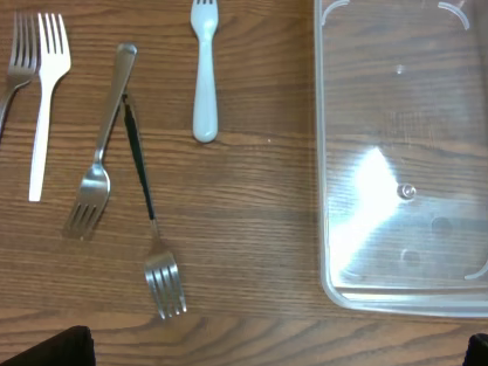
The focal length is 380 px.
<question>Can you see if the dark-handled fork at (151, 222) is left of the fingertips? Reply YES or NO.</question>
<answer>YES.</answer>
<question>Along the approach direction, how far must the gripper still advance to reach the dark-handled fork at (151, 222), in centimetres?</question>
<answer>21.3 centimetres.</answer>
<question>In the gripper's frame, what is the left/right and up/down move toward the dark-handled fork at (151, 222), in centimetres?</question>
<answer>Left by 10.9 centimetres and down by 7.7 centimetres.</answer>
